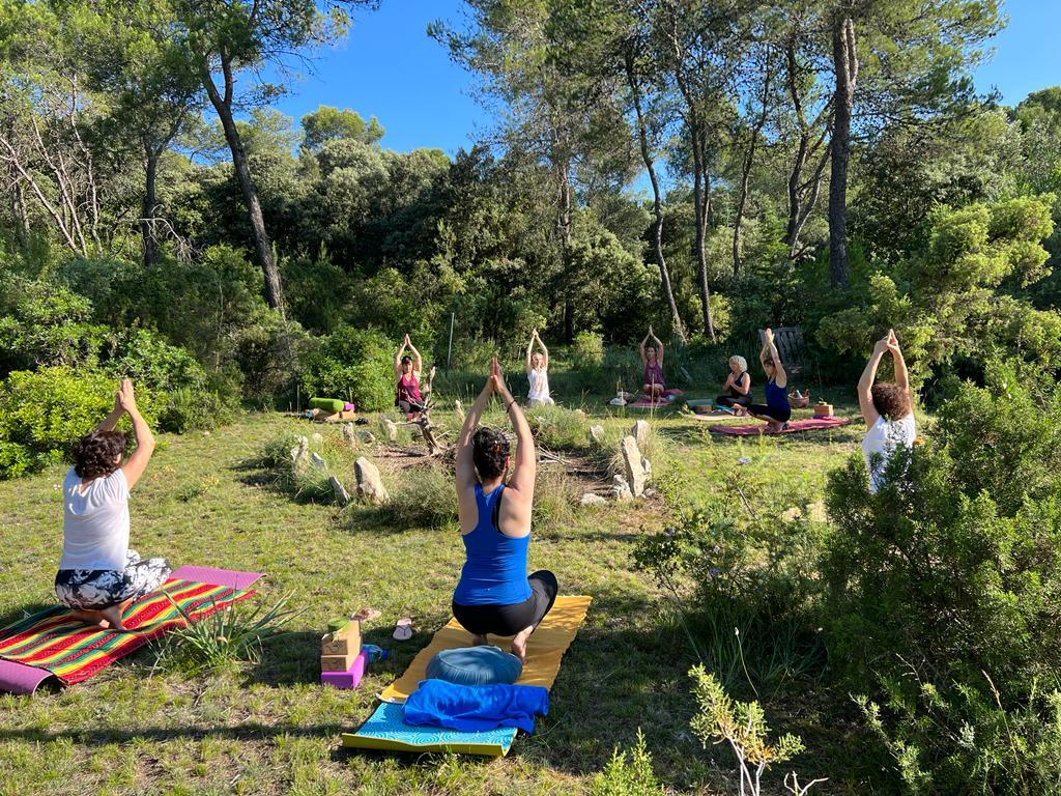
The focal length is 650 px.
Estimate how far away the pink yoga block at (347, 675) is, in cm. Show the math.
Opposite edges: (320, 682), (367, 658)
Physical size ≈ 26.5 cm
Apparent size = √((367 - 320)² + (682 - 658)²) = 53 px
Distance from the camera = focal length · physical size / apparent size = 650 · 26.5 / 53 = 325.0 cm
